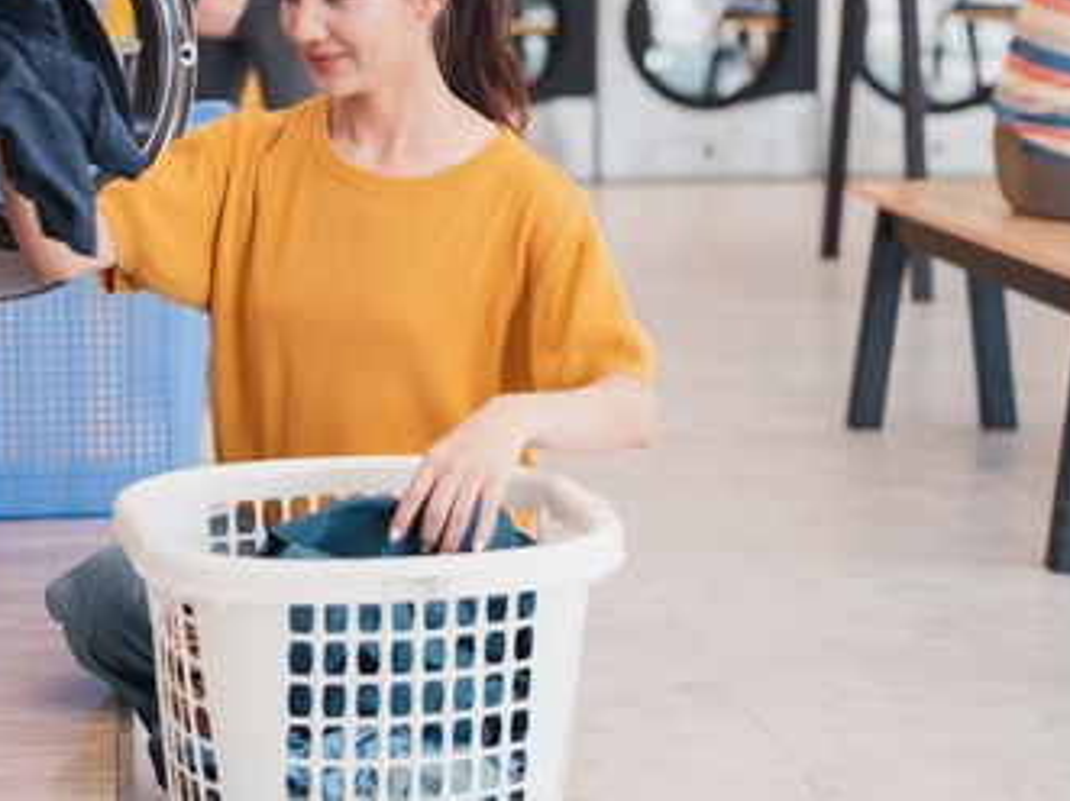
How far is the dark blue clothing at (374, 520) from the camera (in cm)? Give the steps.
Opposite edges: (265, 535), (529, 535)
Real span ≈ 21.9 cm
Span in pixels = 529 − 265 = 264 px
Focal length ≈ 2250 px
Depth = focal length × real span / span in pixels = 2250 × 21.9 / 264 = 186.6 cm
